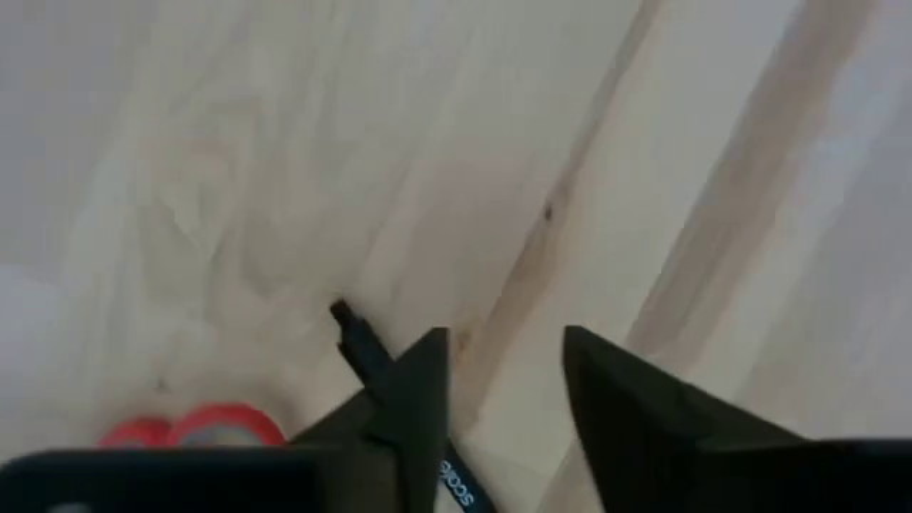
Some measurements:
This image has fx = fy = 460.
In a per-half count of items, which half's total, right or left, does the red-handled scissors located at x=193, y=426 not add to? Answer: Right
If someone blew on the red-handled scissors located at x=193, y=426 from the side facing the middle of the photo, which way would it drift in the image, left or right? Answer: Left
